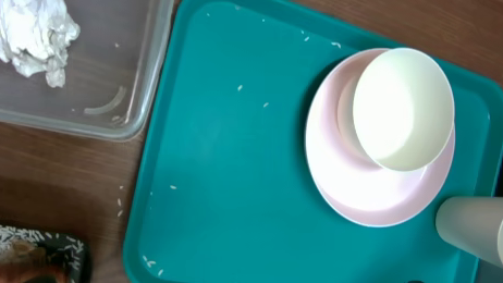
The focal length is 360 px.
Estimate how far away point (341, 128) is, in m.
0.36
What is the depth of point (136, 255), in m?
0.33
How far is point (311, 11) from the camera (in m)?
0.34
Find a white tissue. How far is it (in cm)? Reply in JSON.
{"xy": [32, 29], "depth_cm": 25.7}
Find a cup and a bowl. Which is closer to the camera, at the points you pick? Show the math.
Cup: pixel (494, 226), depth ~ 34.0 cm
Bowl: pixel (402, 96), depth ~ 38.5 cm
Compare the depths: 34.0 < 38.5
Closer: cup
